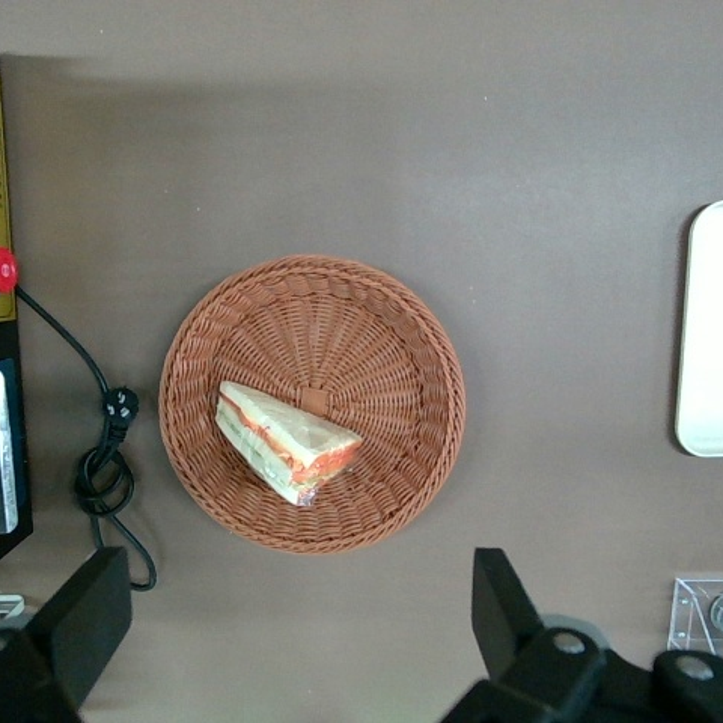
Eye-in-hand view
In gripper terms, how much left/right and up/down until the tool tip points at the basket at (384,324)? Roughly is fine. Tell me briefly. Roughly 5cm right and 3cm up.
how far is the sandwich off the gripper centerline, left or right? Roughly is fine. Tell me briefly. 4cm left, approximately.
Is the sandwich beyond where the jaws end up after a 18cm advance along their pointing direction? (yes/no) Yes
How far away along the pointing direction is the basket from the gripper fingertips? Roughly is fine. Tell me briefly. Around 43cm to go.
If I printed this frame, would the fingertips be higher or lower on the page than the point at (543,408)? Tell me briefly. In the frame, the fingertips appear lower than the point at (543,408).
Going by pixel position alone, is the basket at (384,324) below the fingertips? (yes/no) No.
